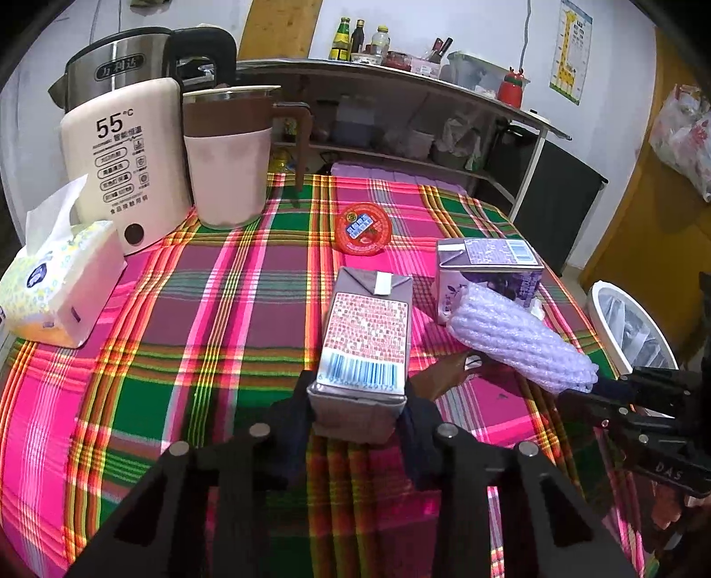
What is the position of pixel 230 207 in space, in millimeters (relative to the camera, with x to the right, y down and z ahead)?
(-115, -77, 229)

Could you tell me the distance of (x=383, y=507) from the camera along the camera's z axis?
96mm

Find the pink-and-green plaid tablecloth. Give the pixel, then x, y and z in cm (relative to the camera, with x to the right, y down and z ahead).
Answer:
(186, 321), at (-11.1, 2.0, 15.6)

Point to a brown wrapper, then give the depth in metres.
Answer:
[440, 372], 0.143 metres

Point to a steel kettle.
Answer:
(115, 65)

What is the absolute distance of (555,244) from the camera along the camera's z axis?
3.930 feet

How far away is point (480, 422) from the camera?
134 millimetres

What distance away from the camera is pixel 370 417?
0.094 metres

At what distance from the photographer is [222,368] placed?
0.451 feet

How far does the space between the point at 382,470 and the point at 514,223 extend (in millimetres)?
1387

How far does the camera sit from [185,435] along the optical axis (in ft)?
0.342

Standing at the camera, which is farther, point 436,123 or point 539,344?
point 436,123

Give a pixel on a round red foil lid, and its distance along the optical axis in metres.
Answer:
(363, 229), 0.222 metres

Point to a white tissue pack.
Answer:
[60,285]

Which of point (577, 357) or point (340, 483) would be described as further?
point (577, 357)

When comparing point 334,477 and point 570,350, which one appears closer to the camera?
point 334,477

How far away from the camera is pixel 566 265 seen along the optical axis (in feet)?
4.224

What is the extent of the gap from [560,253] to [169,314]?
1.673 meters

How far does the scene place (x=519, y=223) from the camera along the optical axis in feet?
3.843

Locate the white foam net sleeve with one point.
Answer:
[521,338]

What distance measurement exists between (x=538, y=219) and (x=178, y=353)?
4.883ft

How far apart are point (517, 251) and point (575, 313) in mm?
157

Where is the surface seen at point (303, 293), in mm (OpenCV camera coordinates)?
(-37, 3, 191)
